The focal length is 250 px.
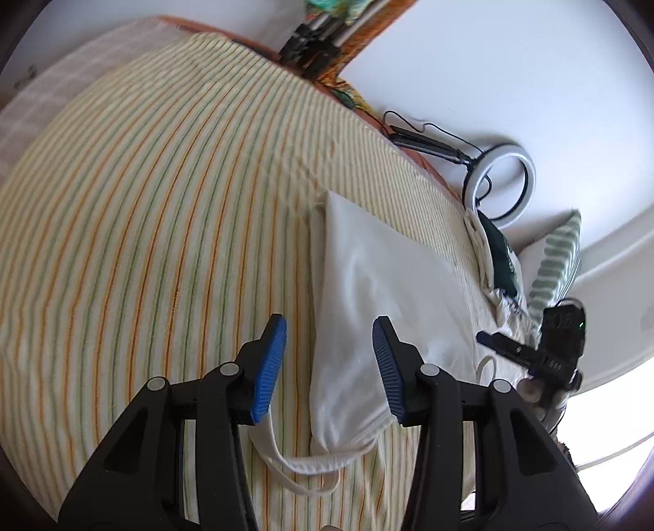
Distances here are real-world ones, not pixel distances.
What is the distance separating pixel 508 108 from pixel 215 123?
56.6 centimetres

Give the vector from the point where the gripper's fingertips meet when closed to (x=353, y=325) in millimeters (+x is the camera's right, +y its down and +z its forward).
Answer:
(15, 4, 11)

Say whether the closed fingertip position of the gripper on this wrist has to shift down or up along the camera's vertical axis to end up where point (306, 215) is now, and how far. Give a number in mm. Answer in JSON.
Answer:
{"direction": "up", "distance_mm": 67}

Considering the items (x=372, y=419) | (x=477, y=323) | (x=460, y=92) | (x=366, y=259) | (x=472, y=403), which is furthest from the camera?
(x=460, y=92)

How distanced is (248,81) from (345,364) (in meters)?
0.29

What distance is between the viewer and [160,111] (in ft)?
0.44

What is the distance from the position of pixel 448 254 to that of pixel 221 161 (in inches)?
12.43

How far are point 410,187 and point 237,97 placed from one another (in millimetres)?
263

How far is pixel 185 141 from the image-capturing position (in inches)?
5.54

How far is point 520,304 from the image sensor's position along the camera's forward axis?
41.9cm

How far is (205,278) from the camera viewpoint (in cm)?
11.6

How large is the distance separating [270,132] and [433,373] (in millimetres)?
214

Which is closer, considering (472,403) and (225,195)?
(472,403)

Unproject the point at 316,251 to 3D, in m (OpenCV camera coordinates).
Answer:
(-0.007, -0.005, 0.167)

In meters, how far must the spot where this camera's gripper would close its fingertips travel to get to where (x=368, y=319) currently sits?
0.03

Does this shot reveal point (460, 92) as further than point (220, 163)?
Yes

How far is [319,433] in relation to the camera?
11.1cm

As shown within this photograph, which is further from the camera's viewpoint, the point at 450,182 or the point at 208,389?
the point at 450,182

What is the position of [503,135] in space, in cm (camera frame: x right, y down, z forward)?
(41.4, -29.0, 42.9)

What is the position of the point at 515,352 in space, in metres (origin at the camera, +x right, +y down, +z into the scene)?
(0.206, 0.103, 0.204)

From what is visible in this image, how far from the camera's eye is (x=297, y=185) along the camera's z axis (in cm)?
18.9

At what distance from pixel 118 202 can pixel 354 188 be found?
204 mm

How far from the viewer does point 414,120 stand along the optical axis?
1.436ft

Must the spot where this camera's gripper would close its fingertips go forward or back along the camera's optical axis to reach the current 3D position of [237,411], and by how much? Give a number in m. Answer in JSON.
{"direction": "back", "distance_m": 0.070}

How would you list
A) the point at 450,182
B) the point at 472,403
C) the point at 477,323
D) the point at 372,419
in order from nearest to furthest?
the point at 472,403 < the point at 372,419 < the point at 477,323 < the point at 450,182

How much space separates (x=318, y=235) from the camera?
0.17 m

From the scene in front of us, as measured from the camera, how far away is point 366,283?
0.16 meters
